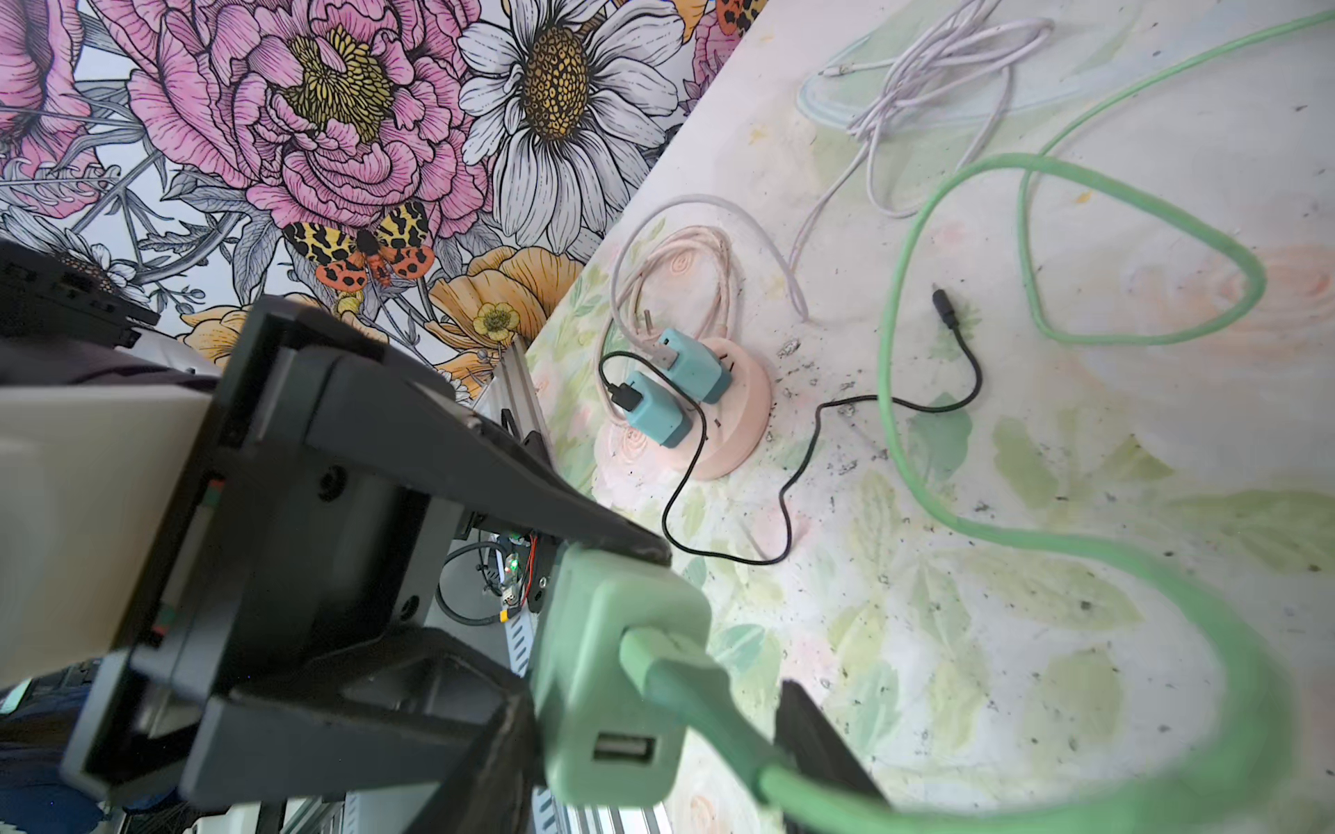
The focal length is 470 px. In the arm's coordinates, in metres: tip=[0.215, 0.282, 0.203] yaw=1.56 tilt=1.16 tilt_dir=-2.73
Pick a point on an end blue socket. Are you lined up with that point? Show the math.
End blue socket: at (697, 372)
Where the gripper would land if lowered straight down: (648, 708)
Error right in the picture ≈ -0.076 m, ignoring height (the point only appears right of the landing spot because of the viewpoint)
Error up in the picture ≈ 0.191 m
Picture right, in the arm's axes = (cos(yaw), sin(yaw)) = (cos(1.56), sin(1.56)) = (0.011, 1.000)
Picture up, in the arm's axes = (-sin(yaw), cos(yaw)) = (-1.000, 0.011)
Move = error right * picture right + error up * picture up = -0.076 * (0.011, 1.000) + 0.191 * (-1.000, 0.011) = (-0.192, -0.074) m
New position = tip + move = (0.215, 0.282) + (-0.192, -0.074) = (0.023, 0.208) m
Distance to move = sqrt((-0.192)^2 + (-0.074)^2) = 0.206 m
Lined up (within 0.02 m)? 0.206 >= 0.02, so no
